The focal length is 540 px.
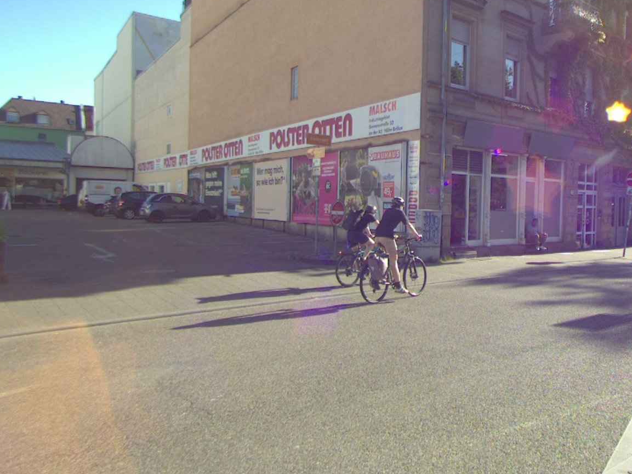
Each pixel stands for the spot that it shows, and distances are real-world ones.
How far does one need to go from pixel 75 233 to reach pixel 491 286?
53.1 ft

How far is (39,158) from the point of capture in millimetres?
49038

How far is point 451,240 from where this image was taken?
1786cm

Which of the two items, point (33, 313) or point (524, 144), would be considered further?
point (524, 144)

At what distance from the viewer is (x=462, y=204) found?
795 inches

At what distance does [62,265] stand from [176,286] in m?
3.97

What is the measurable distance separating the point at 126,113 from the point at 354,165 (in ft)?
144

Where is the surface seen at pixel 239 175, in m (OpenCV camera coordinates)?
(-3.69, -2.96, 27.61)

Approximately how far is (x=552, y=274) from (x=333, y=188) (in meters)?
8.68

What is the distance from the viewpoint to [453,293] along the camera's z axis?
32.5 feet

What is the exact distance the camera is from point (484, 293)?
995 centimetres

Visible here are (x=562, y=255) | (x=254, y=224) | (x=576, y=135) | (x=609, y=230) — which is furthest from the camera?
(x=254, y=224)

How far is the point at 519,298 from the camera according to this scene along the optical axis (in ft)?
30.6

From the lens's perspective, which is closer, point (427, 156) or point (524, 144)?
point (427, 156)

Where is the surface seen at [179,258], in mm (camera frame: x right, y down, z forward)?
(-3430, 504, 14562)

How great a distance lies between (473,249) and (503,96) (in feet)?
16.1

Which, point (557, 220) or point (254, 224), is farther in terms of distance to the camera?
point (254, 224)

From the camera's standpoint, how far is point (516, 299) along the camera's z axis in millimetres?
9217

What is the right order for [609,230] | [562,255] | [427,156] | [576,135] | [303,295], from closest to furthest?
1. [303,295]
2. [427,156]
3. [562,255]
4. [576,135]
5. [609,230]

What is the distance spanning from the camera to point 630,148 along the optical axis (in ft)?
72.0

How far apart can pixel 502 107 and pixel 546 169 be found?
5.08m

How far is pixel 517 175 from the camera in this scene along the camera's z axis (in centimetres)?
1796

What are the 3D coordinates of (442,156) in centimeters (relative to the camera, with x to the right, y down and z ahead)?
(368, -224, 1540)
